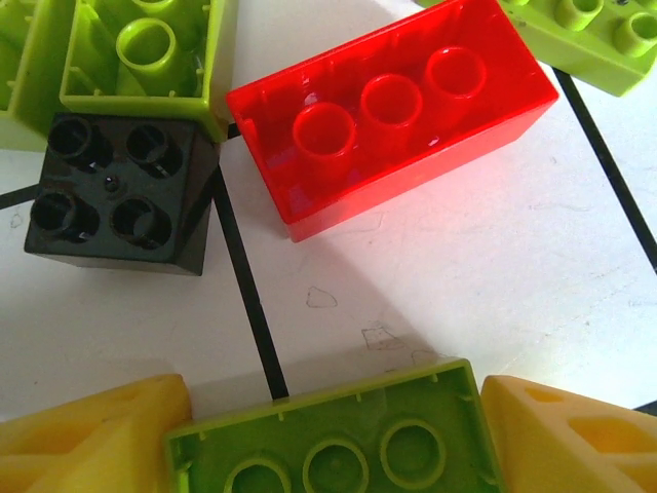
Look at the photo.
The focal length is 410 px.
Input: Reading the objects left to right like words in a sentence, does the red brick at pixel <390, 114> come after or before the black square brick at pixel <118, 196>? Format: JSON
Output: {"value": "after"}
Input: If the photo were rotated 180 degrees, would the black square brick at pixel <118, 196> be to the right or left of the lime green brick at pixel <329, 456>? Format: JSON
Output: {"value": "right"}
